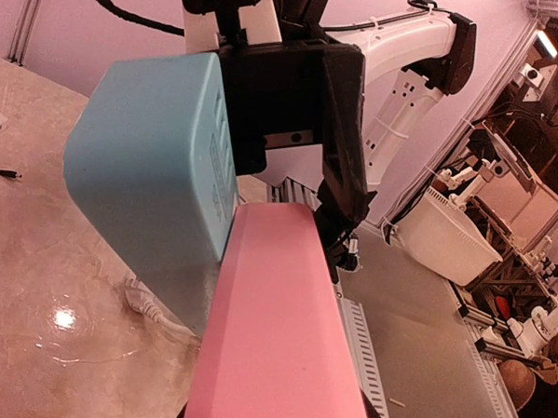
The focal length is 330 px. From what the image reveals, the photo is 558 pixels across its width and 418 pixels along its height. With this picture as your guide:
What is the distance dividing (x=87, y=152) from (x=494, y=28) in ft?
2.81

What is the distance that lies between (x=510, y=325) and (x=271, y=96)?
3.412 feet

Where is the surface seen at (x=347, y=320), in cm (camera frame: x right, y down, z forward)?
(10.4, 16.8, 47.1)

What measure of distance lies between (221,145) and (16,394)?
0.833ft

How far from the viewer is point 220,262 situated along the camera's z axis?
0.09m

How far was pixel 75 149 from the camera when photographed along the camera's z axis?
6.0 centimetres

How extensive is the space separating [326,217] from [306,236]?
0.46m

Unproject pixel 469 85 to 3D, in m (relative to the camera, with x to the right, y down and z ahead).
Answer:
(0.452, -0.294, 0.655)

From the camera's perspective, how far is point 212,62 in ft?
0.26

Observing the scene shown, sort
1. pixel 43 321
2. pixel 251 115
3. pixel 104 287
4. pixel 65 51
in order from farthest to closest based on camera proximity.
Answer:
pixel 65 51
pixel 104 287
pixel 43 321
pixel 251 115

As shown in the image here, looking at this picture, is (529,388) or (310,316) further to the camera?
(529,388)

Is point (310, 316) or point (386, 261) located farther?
point (386, 261)

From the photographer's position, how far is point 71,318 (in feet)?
0.81

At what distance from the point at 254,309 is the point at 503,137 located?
0.78 metres

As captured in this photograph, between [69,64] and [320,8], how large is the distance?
0.66 m

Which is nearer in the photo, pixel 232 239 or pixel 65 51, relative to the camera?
pixel 232 239

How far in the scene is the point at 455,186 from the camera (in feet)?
4.06

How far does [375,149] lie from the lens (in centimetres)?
48.3

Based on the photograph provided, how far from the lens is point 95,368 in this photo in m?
0.23

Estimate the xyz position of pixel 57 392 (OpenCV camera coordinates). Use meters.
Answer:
(-0.175, 0.145, 0.190)

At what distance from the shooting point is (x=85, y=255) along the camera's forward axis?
0.31 meters

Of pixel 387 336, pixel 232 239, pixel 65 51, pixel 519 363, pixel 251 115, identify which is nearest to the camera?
pixel 232 239

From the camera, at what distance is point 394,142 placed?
473mm
